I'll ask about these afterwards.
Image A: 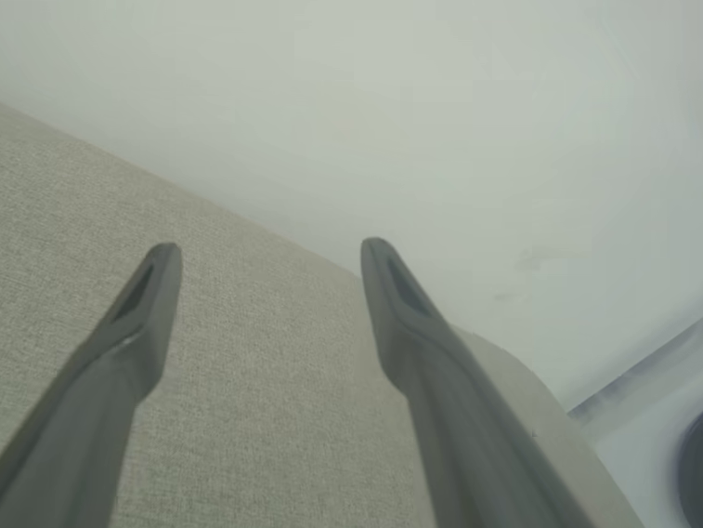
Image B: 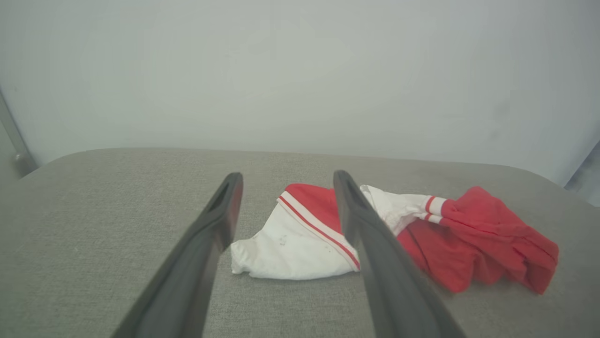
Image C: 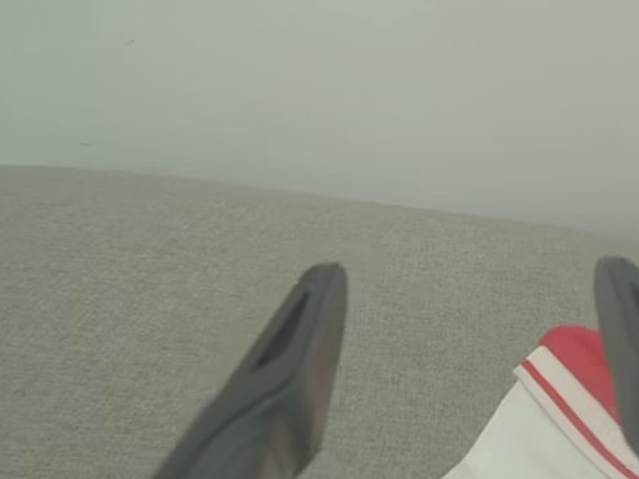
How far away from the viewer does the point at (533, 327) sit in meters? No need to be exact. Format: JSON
{"answer_m": 0.31}
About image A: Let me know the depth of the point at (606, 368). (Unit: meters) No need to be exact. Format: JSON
{"answer_m": 1.21}
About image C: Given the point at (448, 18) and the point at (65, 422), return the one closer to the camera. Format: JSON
{"answer": "point at (65, 422)"}
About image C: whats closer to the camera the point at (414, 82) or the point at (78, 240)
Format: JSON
{"answer": "point at (78, 240)"}
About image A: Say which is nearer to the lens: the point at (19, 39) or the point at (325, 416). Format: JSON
{"answer": "point at (325, 416)"}
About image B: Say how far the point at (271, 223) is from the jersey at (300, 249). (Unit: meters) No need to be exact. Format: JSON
{"answer_m": 0.05}
